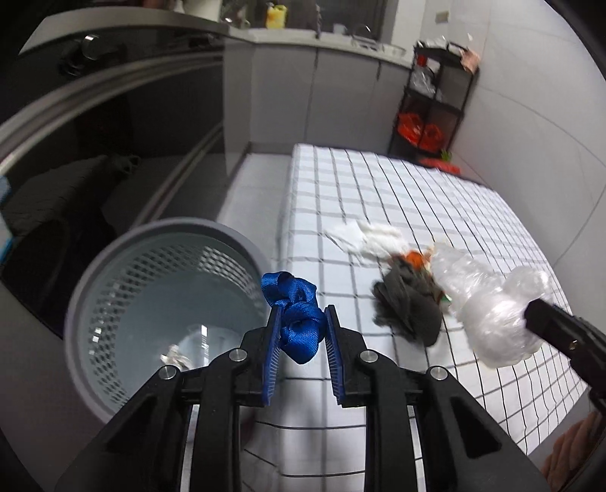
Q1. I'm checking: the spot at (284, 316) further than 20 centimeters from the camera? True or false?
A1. False.

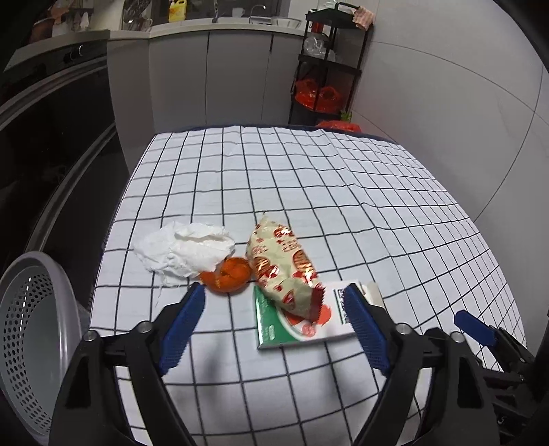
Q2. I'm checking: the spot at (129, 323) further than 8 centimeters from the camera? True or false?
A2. True.

